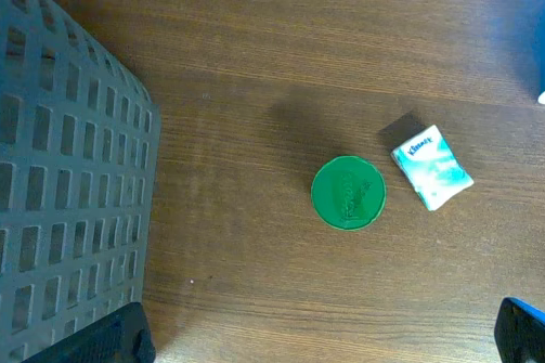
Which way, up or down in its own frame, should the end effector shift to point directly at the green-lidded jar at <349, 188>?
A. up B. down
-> B
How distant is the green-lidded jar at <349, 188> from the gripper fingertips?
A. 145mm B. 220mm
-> B
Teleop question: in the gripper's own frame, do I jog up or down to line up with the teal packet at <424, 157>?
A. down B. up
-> A
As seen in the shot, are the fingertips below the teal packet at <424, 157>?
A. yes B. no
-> A
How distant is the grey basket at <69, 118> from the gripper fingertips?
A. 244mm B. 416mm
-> A
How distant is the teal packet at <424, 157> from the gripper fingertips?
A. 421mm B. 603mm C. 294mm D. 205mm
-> C
